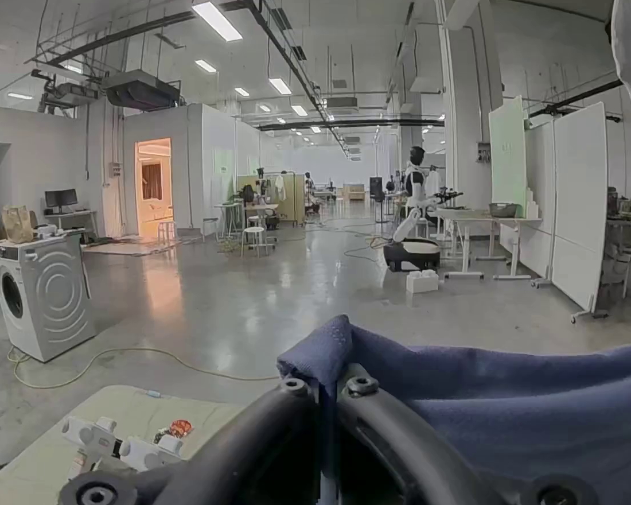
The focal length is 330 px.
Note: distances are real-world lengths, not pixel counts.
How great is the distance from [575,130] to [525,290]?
1686mm

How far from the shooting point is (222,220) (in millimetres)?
6650

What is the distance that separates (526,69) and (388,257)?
17.805 feet

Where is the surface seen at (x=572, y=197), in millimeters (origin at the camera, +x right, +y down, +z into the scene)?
(2373, -458, 2354)

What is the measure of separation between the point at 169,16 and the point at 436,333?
5252mm

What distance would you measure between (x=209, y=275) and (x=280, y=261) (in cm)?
109.2

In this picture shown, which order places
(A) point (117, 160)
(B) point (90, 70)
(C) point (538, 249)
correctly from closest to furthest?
(C) point (538, 249), (B) point (90, 70), (A) point (117, 160)

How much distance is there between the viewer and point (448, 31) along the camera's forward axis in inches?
184.95

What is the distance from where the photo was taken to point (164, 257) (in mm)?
5172

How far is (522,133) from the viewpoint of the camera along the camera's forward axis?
3.029 meters

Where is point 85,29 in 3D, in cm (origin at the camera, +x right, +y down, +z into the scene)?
(-518.1, -472.9, 482.8)

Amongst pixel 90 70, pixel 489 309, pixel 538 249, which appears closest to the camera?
pixel 489 309

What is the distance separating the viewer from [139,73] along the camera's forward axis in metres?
5.016

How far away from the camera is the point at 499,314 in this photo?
2496 mm

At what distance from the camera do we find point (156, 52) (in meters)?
5.625

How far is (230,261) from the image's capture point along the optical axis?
194.59 inches

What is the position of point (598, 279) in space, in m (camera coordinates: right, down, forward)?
(2.275, 0.279, 1.975)

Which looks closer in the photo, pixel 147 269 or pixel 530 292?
pixel 530 292

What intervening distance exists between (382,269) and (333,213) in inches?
114.93

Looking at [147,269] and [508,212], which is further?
[147,269]

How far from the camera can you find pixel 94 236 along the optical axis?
6.117 m

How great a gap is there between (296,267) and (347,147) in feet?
11.640

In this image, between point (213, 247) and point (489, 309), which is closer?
point (489, 309)
